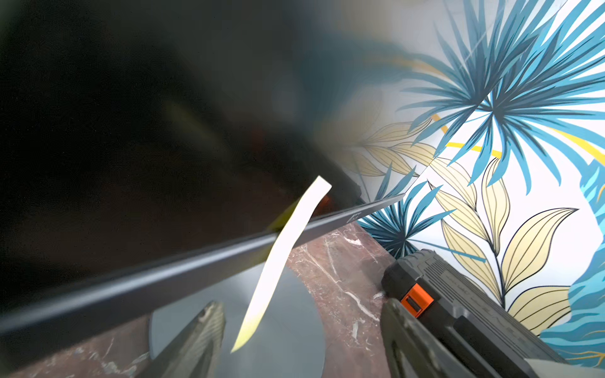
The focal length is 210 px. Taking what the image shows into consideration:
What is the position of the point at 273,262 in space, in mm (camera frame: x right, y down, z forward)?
(-12, 29, 87)

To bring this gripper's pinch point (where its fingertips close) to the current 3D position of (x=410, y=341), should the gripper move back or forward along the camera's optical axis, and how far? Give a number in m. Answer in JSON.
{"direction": "back", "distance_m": 0.024}

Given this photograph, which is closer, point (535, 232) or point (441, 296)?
point (441, 296)

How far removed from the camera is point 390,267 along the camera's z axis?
44.2cm

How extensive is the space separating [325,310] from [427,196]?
500 mm

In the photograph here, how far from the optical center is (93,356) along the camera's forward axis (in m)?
0.16

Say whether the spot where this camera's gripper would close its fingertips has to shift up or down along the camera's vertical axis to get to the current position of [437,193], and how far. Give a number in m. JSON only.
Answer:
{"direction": "up", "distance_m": 0.036}

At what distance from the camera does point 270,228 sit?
8.2cm

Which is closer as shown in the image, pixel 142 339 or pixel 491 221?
pixel 142 339

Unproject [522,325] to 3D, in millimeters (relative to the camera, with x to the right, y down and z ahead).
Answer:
(498, 290, 475)

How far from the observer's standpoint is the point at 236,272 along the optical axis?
76 mm

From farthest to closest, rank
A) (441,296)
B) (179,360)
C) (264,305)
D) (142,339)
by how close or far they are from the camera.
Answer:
(441,296) > (142,339) > (264,305) > (179,360)

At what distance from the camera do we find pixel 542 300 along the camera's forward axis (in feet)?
1.57

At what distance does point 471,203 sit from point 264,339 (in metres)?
0.62

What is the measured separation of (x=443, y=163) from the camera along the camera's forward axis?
628mm

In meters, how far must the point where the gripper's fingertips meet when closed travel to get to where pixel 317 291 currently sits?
0.28

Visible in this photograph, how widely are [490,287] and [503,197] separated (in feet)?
0.71

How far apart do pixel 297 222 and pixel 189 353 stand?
0.05m

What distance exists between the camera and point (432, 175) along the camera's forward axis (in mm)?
645

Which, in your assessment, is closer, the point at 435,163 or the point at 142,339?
the point at 142,339

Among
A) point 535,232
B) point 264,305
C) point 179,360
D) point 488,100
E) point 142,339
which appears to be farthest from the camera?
point 488,100

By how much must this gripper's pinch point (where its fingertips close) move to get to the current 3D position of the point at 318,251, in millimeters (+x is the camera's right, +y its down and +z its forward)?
(35, 76, 354)

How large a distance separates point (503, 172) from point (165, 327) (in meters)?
0.74

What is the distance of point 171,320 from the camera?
19.7 centimetres

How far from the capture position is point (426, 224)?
644 millimetres

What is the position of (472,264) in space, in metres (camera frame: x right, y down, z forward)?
(0.456, 0.192, 0.565)

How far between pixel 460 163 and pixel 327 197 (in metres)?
0.66
